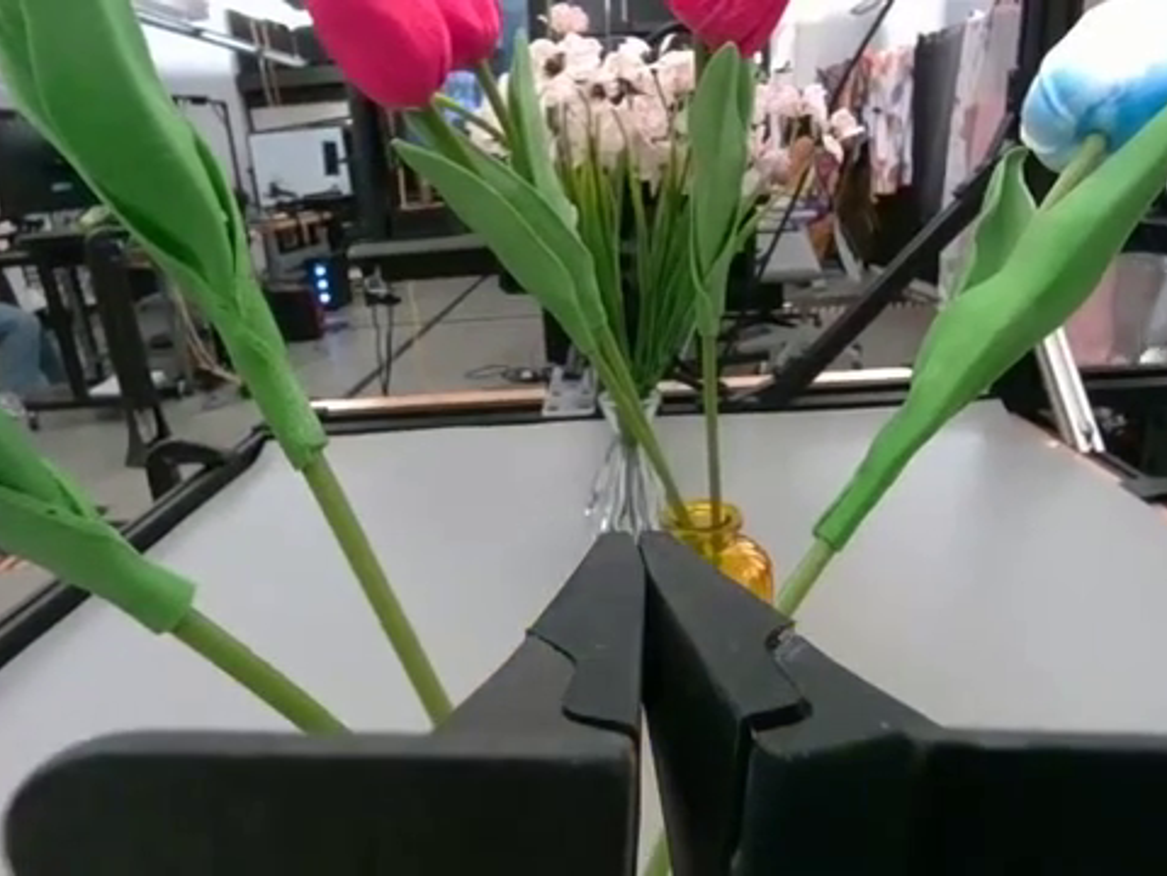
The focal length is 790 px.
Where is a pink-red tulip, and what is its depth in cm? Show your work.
Location: (407, 74)
Endpoints: (331, 54), (450, 54)
Size in pixels = 450 - 331 = 119 px
Real size ~ 3.4 cm
Distance from the camera = focal length * real size / size in pixels = 790 * 3.4 / 119 = 22.6 cm
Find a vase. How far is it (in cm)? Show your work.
Location: (728, 543)
Endpoints: (686, 506), (772, 573)
Size in pixels = sqrt((772 - 686)**2 + (573 - 506)**2) = 109 px
Real size ~ 4.8 cm
Distance from the camera = focal length * real size / size in pixels = 790 * 4.8 / 109 = 34.8 cm
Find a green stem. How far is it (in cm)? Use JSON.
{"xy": [207, 641], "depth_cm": 12.0}
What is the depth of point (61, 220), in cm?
392.1
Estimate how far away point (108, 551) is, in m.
0.106
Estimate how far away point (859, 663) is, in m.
0.391
